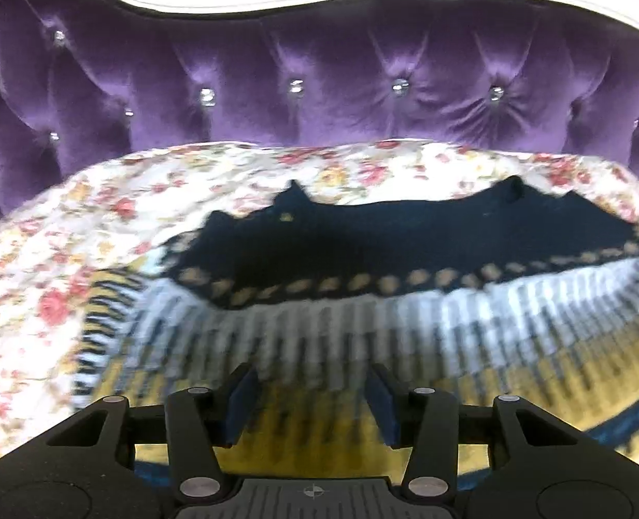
In camera coordinates, the spot at <96, 337> has a depth of 0.164 m.
From the look of it, the spot at <383, 244> is 0.213 m from the camera.
From where the picture was taken, the spot at <575, 23> is about 0.257 m away.
The spot at <52, 244> appears at a camera distance of 0.259 m.
